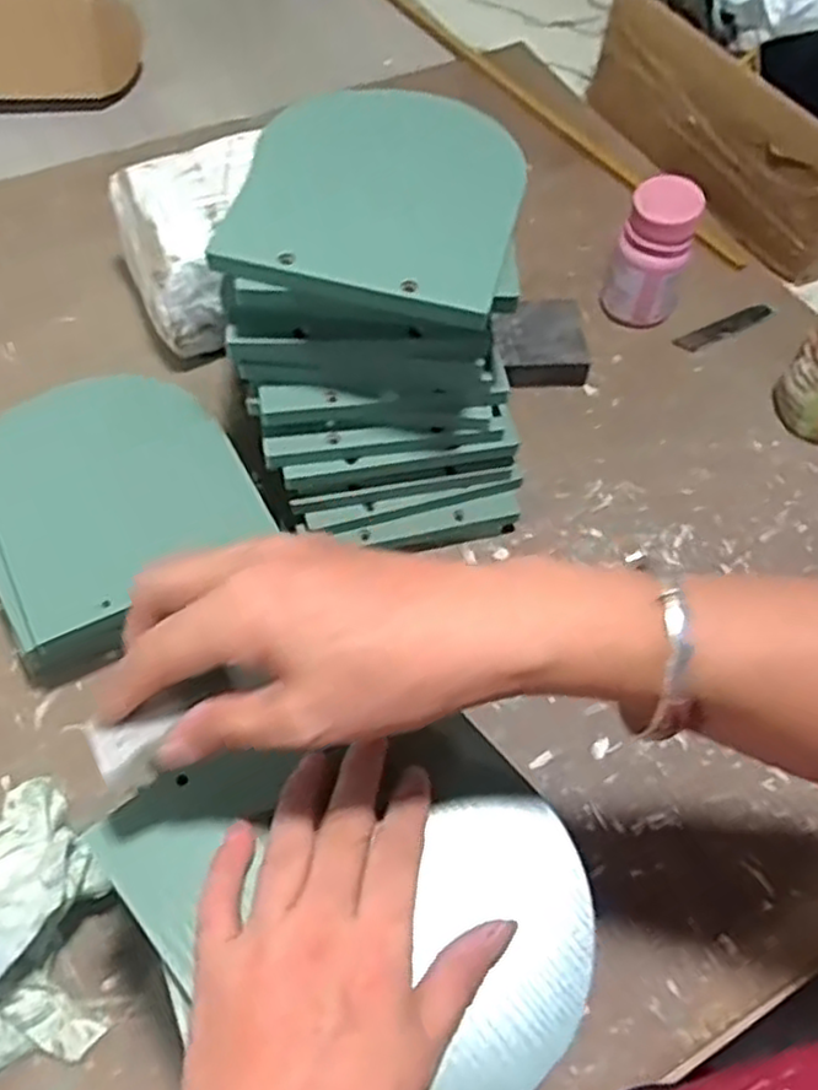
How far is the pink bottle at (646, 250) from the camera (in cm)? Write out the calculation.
Edges: (678, 175), (629, 327)
Real span ≈ 12.4 cm
Span in the image = √((678 − 629)² + (327 − 175)²) = 160 px
Focal length ≈ 850 px
Distance = focal length × real span ÷ span in the image = 850 × 12.4 ÷ 160 = 65.9 cm
